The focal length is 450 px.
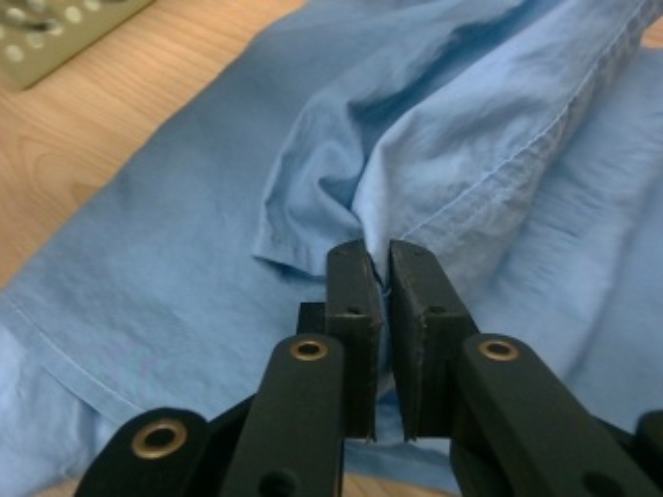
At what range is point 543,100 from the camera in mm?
137

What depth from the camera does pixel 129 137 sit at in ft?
0.818

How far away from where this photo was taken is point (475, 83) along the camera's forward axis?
142 millimetres

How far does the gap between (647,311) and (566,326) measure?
27 millimetres

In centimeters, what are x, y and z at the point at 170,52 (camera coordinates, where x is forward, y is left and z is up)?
(28.8, 10.3, 12.5)

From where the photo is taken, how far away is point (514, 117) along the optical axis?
137mm

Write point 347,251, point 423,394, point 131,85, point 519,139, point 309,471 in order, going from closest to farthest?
point 309,471 → point 423,394 → point 347,251 → point 519,139 → point 131,85

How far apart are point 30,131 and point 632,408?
32.9cm

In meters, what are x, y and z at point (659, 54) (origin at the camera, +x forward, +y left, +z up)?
(0.195, -0.145, 0.085)

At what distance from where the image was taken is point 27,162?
256 millimetres

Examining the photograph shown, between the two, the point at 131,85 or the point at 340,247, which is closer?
the point at 340,247

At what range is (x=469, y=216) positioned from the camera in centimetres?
13.1

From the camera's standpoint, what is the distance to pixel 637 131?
174mm

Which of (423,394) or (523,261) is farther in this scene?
(523,261)

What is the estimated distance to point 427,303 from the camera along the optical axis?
0.259 ft

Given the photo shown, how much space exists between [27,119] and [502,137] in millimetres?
285

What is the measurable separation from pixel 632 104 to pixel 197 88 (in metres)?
0.218
